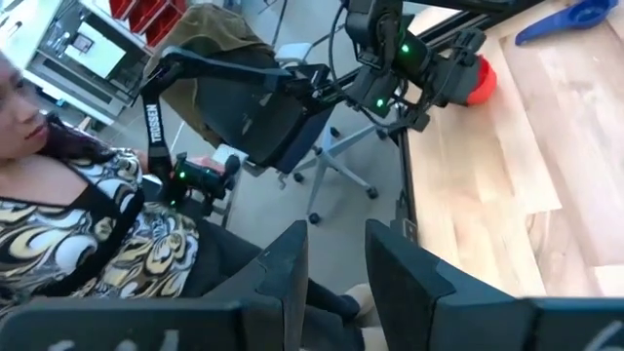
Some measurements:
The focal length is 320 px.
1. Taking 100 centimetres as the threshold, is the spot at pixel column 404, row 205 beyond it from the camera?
No
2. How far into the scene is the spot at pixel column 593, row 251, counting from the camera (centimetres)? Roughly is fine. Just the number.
37
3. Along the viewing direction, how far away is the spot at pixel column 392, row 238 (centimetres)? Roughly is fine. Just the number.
9
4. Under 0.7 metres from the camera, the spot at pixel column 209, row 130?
No
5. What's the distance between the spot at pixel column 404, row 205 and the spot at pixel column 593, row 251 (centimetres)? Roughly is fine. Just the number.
25
